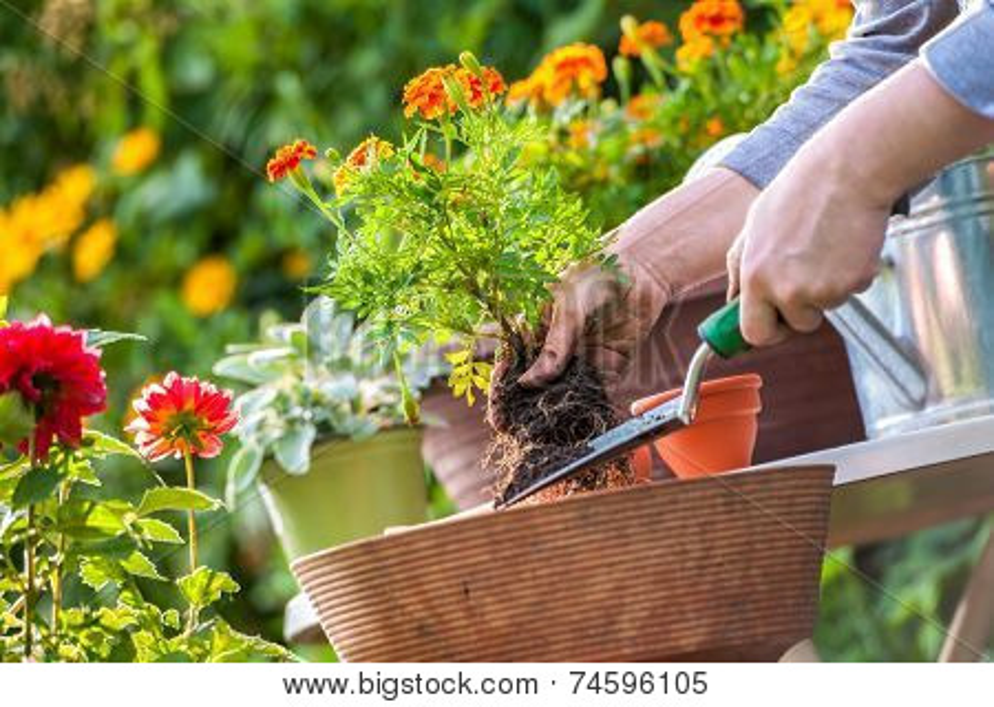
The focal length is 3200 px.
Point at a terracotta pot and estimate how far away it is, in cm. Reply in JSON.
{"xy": [590, 577], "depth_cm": 191.7}
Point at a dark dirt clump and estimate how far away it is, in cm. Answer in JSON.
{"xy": [548, 429], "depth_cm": 209.2}
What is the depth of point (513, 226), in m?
2.086
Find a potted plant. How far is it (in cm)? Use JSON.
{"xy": [467, 255], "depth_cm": 209.1}
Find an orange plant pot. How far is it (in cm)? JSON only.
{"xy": [707, 429], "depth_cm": 218.0}
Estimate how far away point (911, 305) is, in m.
2.365
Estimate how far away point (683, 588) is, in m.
1.931
